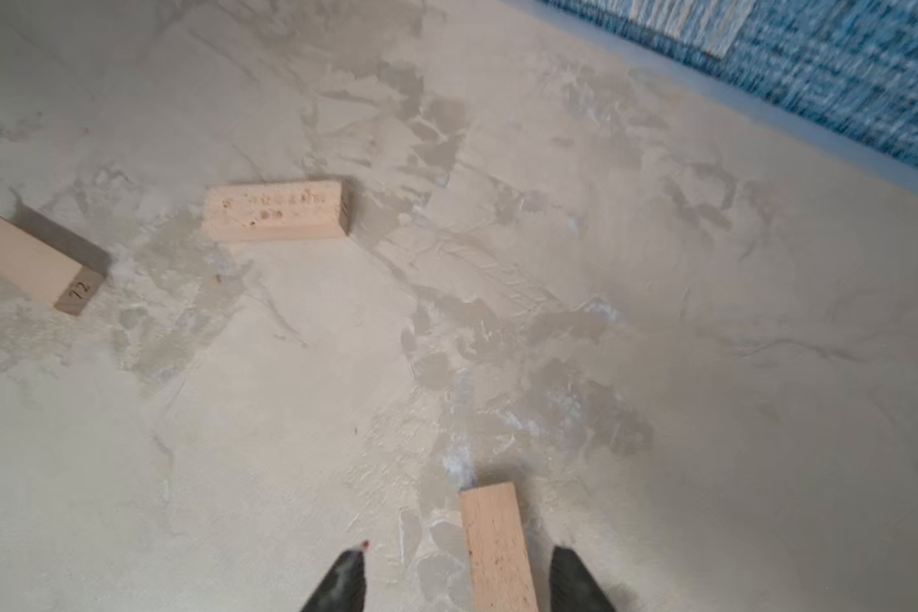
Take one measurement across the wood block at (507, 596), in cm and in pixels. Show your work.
Physical span ≈ 2.5 cm
Edge pixels: (474, 602), (534, 592)
Span in pixels = √((534 − 474)² + (602 − 592)²) = 61 px
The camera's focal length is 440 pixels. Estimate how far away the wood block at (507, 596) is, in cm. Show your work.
Distance from the camera = focal length × physical span / span in pixels = 440 × 2.5 / 61 = 18.0 cm
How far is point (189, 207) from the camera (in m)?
0.251
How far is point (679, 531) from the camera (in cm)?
19.0
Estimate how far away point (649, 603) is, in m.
0.183
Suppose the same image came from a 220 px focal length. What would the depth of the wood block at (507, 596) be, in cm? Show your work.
Distance from the camera = focal length × physical span / span in pixels = 220 × 2.5 / 61 = 9.0 cm
